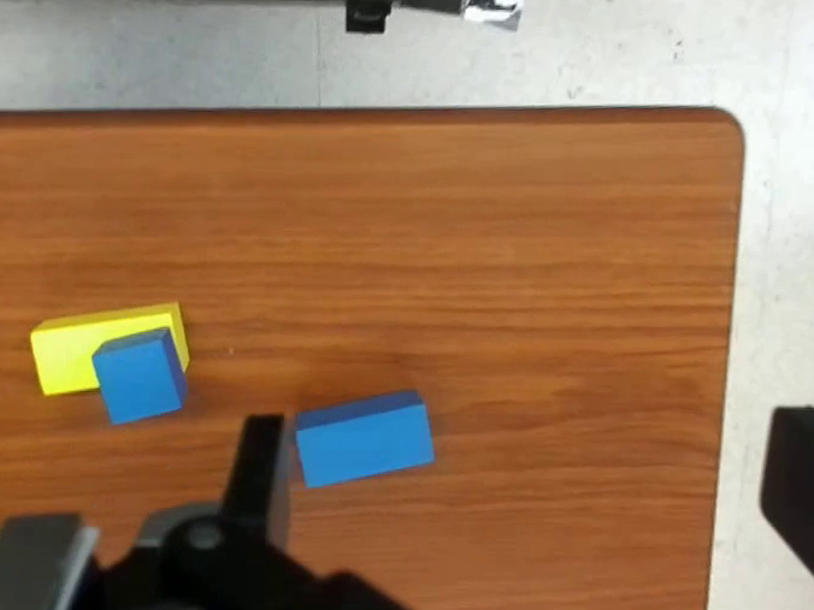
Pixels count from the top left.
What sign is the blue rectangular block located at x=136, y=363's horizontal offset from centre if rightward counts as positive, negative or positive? Negative.
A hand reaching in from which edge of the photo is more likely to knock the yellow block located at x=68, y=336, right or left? Left.
